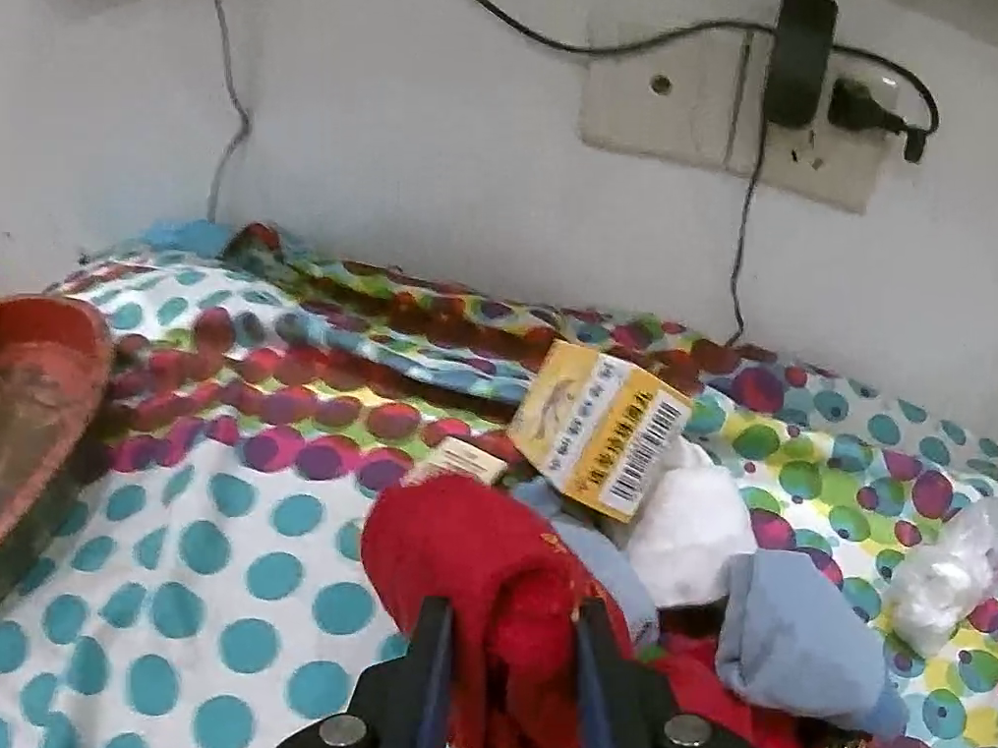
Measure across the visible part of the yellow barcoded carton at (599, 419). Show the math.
Physical span ≈ 5.0 cm
Opposite edges: (561, 492), (630, 363)
Apparent span = √((630 − 561)² + (492 − 363)²) = 146 px
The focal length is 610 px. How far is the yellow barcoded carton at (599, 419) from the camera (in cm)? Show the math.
Distance = focal length × physical span / apparent span = 610 × 5.0 / 146 = 20.9 cm
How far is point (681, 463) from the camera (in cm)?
22.5
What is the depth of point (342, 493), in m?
0.268
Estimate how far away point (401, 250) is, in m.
0.405
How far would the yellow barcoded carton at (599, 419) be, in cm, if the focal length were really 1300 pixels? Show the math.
Distance = focal length × physical span / apparent span = 1300 × 5.0 / 146 = 44.5 cm
